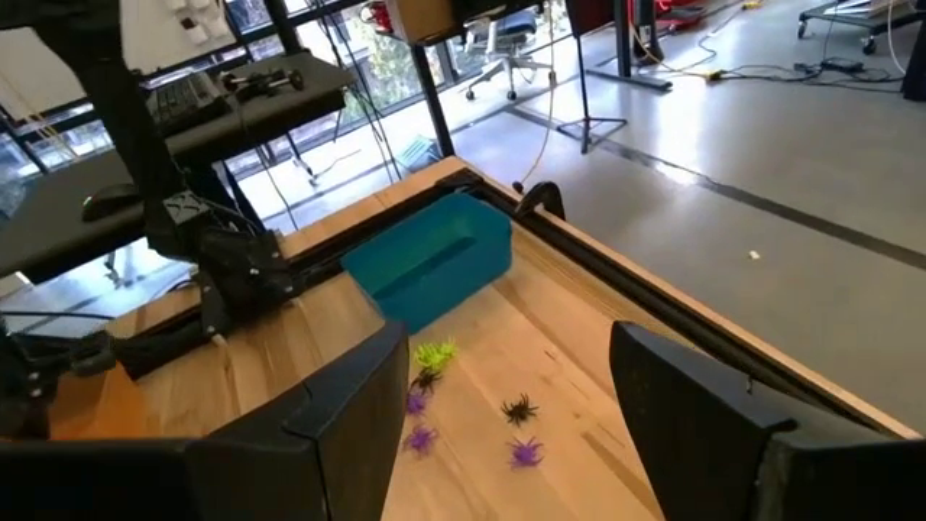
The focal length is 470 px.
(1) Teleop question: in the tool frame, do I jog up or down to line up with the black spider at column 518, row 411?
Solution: down
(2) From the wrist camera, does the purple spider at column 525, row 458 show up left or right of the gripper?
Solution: right
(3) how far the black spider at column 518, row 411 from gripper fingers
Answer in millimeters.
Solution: 338 mm
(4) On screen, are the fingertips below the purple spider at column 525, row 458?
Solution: no
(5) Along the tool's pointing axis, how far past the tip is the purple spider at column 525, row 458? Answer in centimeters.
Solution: 21.0 cm
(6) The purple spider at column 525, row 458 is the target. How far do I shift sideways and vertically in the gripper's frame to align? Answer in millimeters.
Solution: 33 mm right, then 234 mm down
